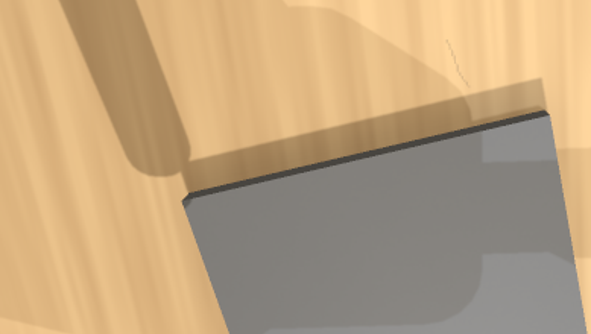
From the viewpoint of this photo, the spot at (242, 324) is 6 inches away.
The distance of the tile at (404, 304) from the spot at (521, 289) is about 1 inch.
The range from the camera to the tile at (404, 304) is 6 inches.
